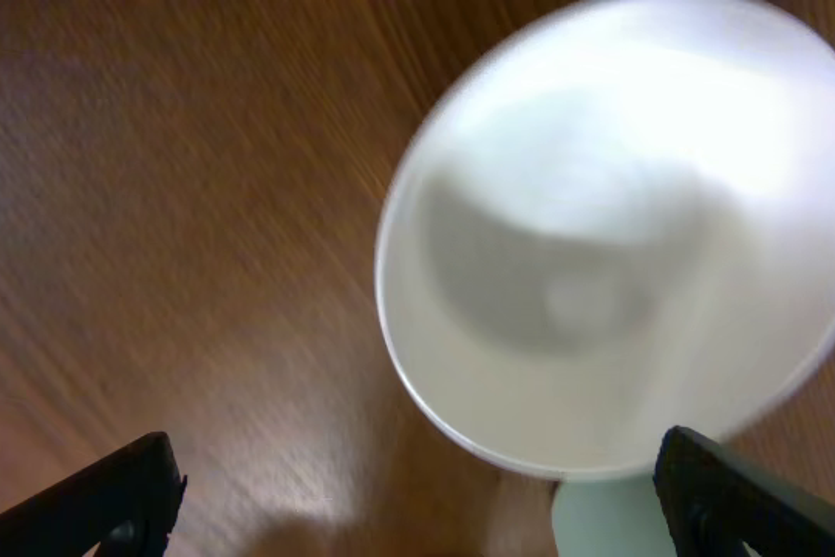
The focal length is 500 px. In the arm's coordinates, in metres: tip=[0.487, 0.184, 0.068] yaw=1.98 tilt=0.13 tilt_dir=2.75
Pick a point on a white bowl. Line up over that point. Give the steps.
White bowl: at (630, 234)
Where the gripper would land: (407, 359)
Error right in the image ≈ 0.074 m
Error up in the image ≈ 0.022 m
Image right, in the arm's axes = (cos(yaw), sin(yaw)) = (cos(1.98), sin(1.98)) = (-0.398, 0.917)
Image up, in the arm's axes = (-sin(yaw), cos(yaw)) = (-0.917, -0.398)
Move = error right × image right + error up × image up = 0.074 × (-0.398, 0.917) + 0.022 × (-0.917, -0.398) = (-0.050, 0.059) m
Goal = tip + move = (0.487, 0.184) + (-0.050, 0.059) = (0.437, 0.243) m
Distance to move = √((-0.050)² + 0.059²) = 0.077 m
Lined up to begin with (within 0.02 m)? 0.077 ≥ 0.02, so no
